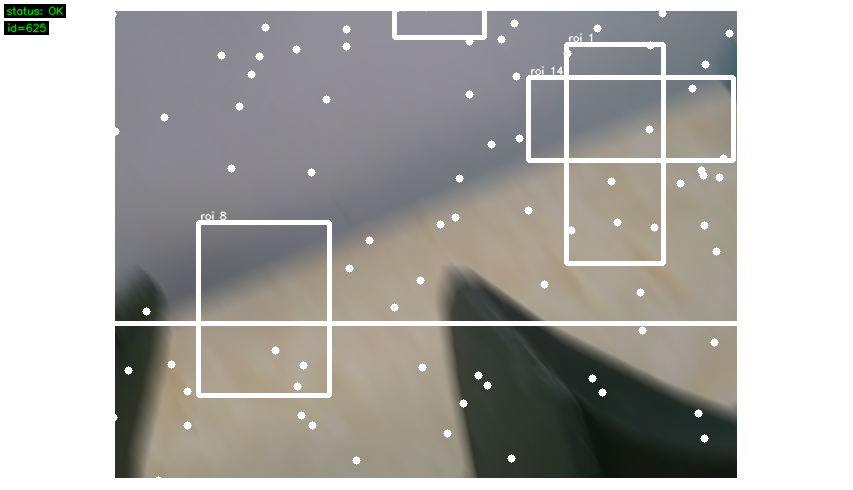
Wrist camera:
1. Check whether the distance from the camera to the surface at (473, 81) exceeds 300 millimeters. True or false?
True
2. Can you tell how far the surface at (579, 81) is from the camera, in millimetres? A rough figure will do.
651
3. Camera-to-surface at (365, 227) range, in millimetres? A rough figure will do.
659
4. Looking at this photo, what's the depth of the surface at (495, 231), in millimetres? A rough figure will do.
572
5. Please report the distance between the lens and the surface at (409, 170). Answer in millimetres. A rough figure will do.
639
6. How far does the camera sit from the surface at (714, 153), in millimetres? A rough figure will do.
583
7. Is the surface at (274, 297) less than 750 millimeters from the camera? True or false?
True
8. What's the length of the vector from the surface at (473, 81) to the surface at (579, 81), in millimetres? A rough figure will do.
103
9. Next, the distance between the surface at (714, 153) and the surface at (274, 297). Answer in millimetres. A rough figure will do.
363
